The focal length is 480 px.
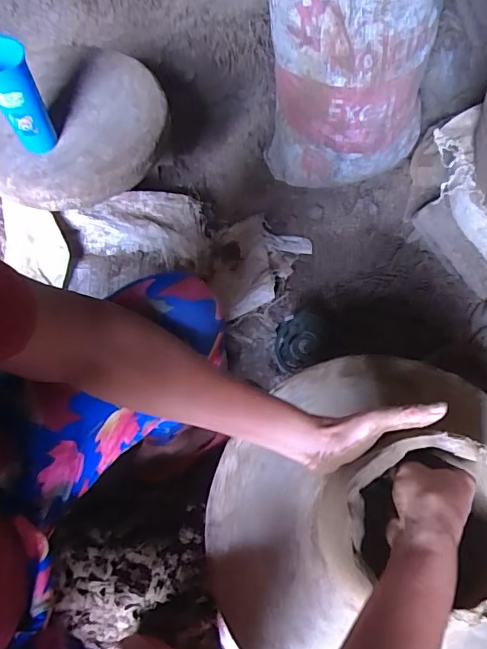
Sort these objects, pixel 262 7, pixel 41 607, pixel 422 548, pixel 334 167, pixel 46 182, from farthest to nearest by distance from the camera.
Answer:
pixel 262 7
pixel 334 167
pixel 46 182
pixel 41 607
pixel 422 548

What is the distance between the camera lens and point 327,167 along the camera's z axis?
96.2 cm

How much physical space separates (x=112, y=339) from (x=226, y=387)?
0.310ft

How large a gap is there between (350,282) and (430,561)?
668 mm

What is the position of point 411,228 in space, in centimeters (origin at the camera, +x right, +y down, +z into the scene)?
(32.3, -18.4, 91.4)

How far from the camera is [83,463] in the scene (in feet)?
1.503

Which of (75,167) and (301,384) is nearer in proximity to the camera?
(301,384)

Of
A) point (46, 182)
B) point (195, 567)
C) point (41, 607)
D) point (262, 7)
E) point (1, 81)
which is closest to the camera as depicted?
point (41, 607)

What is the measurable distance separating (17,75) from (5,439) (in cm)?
53.3

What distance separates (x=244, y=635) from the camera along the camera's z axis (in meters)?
0.431

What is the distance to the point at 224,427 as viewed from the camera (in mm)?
386

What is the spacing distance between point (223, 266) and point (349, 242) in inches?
10.17

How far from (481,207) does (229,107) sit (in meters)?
0.692

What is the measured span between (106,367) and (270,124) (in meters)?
0.928

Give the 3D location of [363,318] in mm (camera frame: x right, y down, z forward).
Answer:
(214, -10, 841)

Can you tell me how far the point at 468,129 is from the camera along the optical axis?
706 millimetres

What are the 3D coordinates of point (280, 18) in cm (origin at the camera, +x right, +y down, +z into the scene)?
(6.0, -48.4, 78.6)

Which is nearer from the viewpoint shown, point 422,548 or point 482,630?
point 422,548

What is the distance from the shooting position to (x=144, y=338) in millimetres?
376

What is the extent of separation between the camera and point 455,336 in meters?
0.750

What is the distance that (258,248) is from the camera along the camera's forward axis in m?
0.977

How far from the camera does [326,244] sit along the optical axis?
3.205 feet

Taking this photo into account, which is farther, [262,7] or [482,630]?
[262,7]
